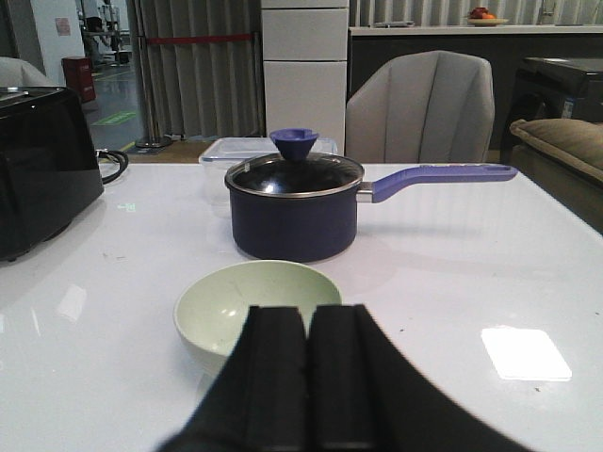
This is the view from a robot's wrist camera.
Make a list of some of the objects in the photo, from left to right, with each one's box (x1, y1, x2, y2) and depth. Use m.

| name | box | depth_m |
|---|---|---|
| black toaster | [0, 87, 104, 260] | 0.606 |
| light green bowl | [173, 260, 342, 375] | 0.421 |
| clear plastic container | [199, 137, 337, 205] | 0.723 |
| dark blue saucepan | [225, 153, 517, 262] | 0.522 |
| gray chair | [345, 51, 495, 163] | 1.599 |
| brown cushion | [510, 119, 603, 182] | 1.416 |

